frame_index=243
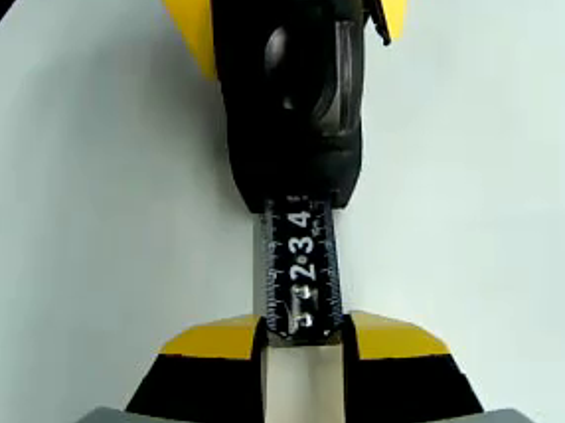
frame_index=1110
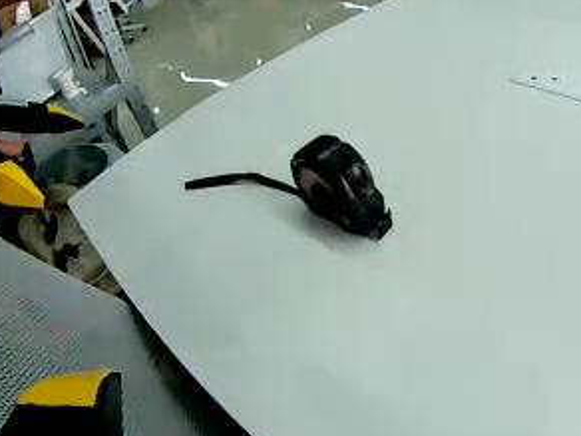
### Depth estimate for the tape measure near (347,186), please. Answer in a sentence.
In this image, the depth of the tape measure near (347,186) is roughly 37.9 cm.

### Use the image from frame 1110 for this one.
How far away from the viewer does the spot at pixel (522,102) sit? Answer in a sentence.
The distance from the camera to the spot at pixel (522,102) comes out to 50.2 cm.

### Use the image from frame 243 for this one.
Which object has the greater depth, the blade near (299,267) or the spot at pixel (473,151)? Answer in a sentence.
Of the blade near (299,267) and the spot at pixel (473,151), the one with the larger depth is the spot at pixel (473,151).

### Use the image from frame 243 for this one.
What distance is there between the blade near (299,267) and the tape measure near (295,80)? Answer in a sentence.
Going straight from the blade near (299,267) to the tape measure near (295,80) covers 5.6 cm.

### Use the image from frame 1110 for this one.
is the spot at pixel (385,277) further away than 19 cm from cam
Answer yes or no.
yes

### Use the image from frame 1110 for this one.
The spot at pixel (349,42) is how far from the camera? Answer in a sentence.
The depth at the spot at pixel (349,42) is 76.8 cm.

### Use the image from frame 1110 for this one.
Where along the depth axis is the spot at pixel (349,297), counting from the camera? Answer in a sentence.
The image puts the spot at pixel (349,297) at a depth of 36.4 cm.

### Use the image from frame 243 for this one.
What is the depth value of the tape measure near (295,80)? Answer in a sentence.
The tape measure near (295,80) has a depth from the camera of 11.2 cm.

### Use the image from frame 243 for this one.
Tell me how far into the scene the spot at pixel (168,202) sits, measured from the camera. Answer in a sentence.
Along the camera's viewing axis, the spot at pixel (168,202) is 16.3 cm out.

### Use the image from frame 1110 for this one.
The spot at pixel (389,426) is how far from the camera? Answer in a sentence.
The distance between the lens and the spot at pixel (389,426) is 27.4 cm.

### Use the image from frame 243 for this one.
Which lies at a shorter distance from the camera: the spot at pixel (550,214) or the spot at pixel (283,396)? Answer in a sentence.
When the spot at pixel (550,214) and the spot at pixel (283,396) are compared by distance to the camera, the closer is the spot at pixel (283,396).

